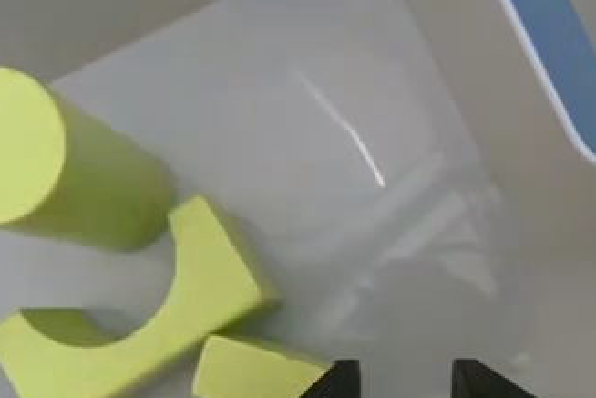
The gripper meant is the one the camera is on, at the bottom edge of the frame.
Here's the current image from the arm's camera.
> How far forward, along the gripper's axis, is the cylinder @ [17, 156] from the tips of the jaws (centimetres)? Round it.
Around 2 cm forward.
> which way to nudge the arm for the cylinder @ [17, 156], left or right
Left, I think.
